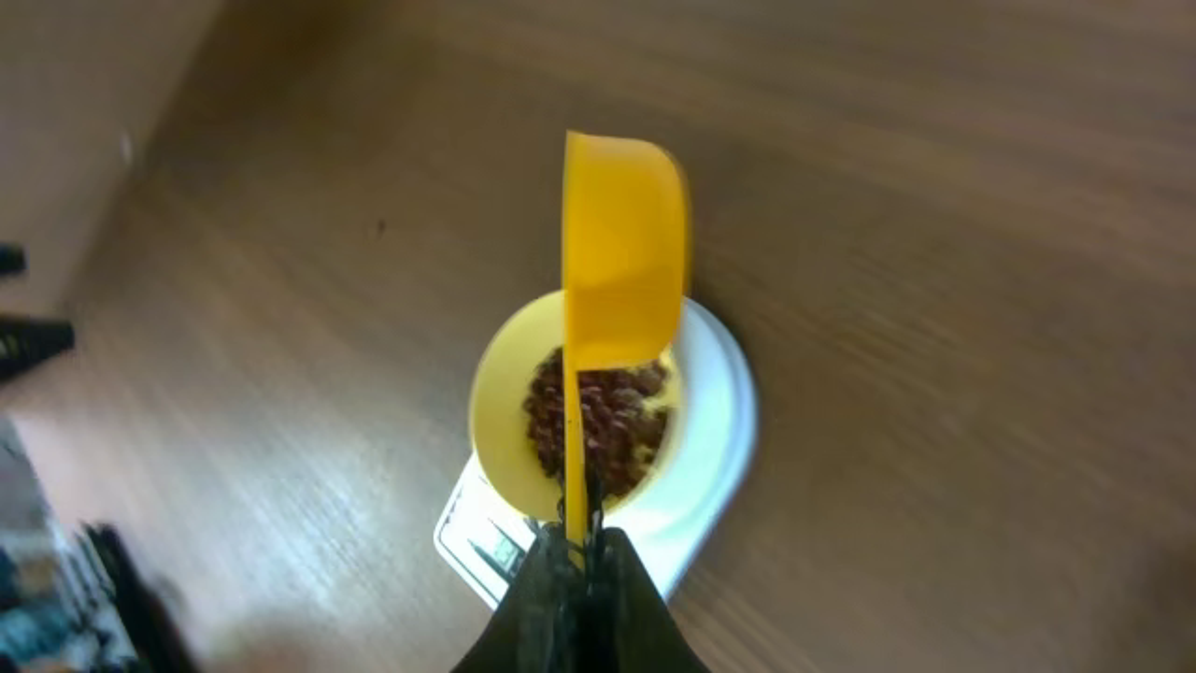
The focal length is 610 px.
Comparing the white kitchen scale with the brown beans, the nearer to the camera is the brown beans.
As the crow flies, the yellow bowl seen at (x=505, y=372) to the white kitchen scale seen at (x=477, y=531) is 11.8 centimetres.
